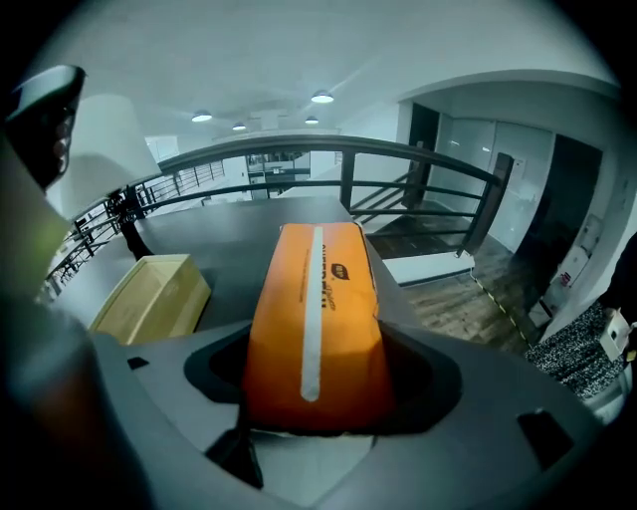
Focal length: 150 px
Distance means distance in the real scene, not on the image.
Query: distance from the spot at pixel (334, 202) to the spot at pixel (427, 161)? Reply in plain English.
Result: Roughly 73.0 cm in a straight line.
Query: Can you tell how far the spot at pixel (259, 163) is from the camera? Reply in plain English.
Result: Approximately 576.1 cm.
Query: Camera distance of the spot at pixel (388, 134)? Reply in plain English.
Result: It's 276.5 cm away.
